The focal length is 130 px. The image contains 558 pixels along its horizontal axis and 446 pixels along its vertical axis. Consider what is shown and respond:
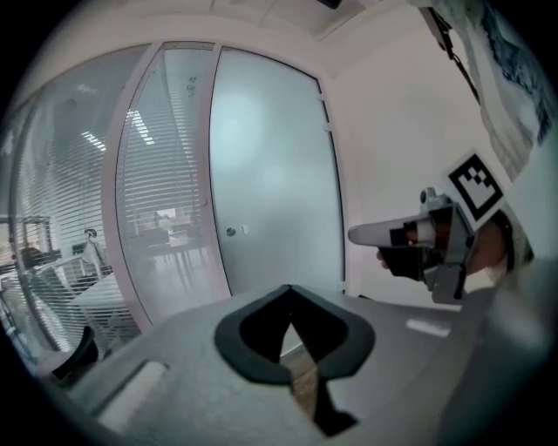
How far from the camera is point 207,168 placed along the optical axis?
473 millimetres

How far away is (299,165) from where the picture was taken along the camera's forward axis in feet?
2.379

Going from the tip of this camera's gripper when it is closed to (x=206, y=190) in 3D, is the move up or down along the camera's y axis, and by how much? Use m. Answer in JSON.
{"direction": "up", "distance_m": 0.173}

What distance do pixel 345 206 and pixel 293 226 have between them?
1.495ft

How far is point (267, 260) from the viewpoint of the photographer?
0.641 meters

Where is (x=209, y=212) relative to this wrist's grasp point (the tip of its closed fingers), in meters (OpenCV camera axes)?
(-0.296, -0.082, 0.373)

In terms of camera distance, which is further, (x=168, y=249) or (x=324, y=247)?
(x=324, y=247)

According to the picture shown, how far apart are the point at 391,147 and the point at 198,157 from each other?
1179 mm

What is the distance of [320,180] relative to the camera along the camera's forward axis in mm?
804

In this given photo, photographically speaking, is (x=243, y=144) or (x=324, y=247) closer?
(x=243, y=144)

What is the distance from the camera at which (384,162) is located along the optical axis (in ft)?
2.543

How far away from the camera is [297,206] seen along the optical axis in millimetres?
724

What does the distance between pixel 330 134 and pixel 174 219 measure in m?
1.092

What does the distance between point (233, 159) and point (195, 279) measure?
1.790 feet

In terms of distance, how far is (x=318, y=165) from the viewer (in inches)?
31.33

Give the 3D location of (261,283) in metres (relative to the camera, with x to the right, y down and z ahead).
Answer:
(-0.107, 0.323, 0.626)

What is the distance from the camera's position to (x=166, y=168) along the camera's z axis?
390 millimetres

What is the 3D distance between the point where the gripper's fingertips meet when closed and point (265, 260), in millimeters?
555

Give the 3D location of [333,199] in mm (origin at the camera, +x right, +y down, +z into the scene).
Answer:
(353, -147, 864)

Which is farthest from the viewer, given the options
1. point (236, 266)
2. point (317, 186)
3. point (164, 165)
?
point (317, 186)

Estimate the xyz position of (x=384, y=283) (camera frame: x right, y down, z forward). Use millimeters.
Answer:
(837, 522, 858)

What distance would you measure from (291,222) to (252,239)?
0.756ft

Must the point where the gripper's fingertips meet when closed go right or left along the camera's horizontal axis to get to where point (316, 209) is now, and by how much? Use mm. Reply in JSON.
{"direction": "right", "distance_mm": 200}

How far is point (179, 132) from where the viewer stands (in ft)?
1.309

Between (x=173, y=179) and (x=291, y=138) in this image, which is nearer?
(x=173, y=179)

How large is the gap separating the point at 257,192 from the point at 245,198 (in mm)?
67

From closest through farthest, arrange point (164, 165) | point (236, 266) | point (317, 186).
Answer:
point (164, 165) < point (236, 266) < point (317, 186)
